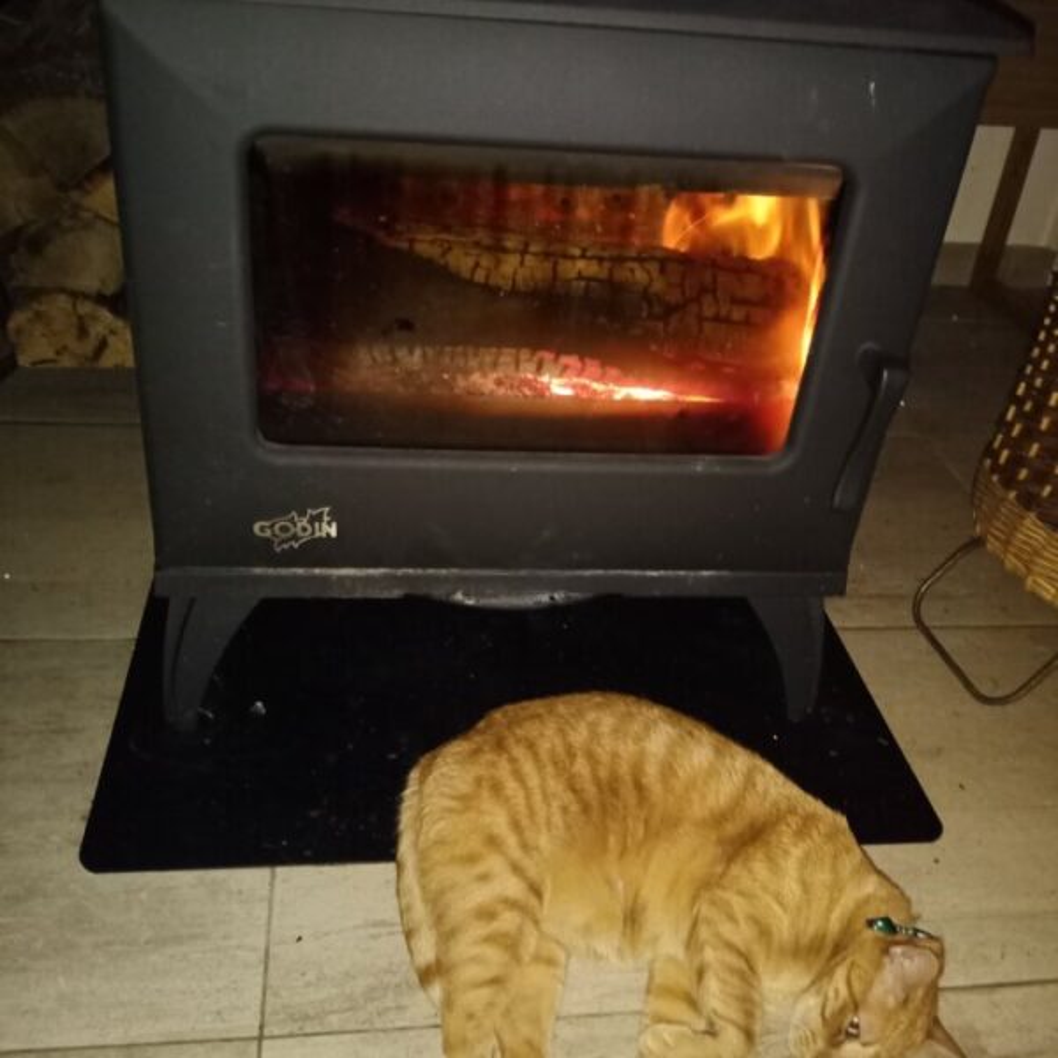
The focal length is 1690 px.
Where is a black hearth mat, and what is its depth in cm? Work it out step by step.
Location: (434, 683)
Endpoints: (110, 746), (864, 690)
Apparent span = √((864 − 110)² + (746 − 690)²) = 756 px
True span ≈ 75.6 cm
Depth = focal length × true span / apparent span = 1690 × 75.6 / 756 = 169.0 cm
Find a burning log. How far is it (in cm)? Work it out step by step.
Location: (503, 376)
Endpoints: (267, 365), (782, 387)
Apparent span = √((782 − 267)² + (387 − 365)²) = 515 px
True span ≈ 46.0 cm
Depth = focal length × true span / apparent span = 1690 × 46.0 / 515 = 151.0 cm
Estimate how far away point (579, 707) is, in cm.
153.6
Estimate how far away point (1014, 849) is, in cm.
161.5
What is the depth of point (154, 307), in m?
1.354
